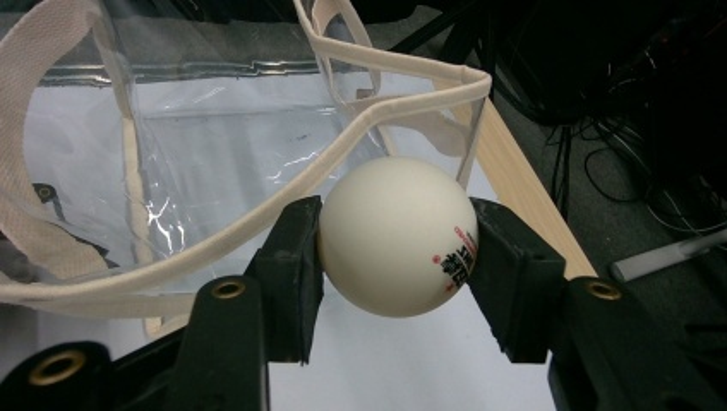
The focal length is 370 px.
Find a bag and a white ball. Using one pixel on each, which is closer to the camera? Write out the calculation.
Bag: pixel (162, 149), depth ≈ 33.8 cm
White ball: pixel (396, 235), depth ≈ 7.9 cm
Comparison: 7.9 < 33.8
Closer: white ball
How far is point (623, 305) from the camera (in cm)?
6.2
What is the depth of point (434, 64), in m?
0.196
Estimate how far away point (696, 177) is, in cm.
154.4
